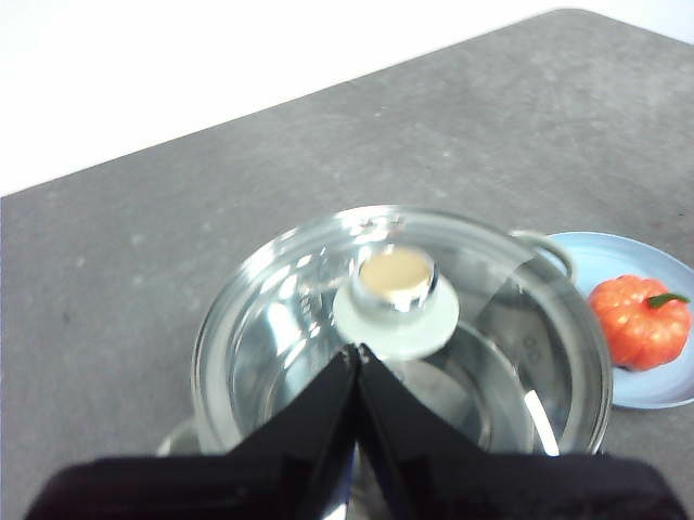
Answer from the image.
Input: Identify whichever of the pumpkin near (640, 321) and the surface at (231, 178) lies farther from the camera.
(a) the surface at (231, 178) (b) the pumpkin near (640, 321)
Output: (a)
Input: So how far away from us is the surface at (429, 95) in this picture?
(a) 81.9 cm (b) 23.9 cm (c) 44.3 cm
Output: (a)
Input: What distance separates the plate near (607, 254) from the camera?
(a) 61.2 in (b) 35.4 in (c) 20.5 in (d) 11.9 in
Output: (c)
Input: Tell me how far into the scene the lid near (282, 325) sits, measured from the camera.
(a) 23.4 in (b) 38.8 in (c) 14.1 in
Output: (c)
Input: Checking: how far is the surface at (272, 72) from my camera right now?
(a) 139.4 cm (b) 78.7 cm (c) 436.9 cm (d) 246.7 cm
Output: (b)
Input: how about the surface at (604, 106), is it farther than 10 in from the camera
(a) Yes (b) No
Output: (a)
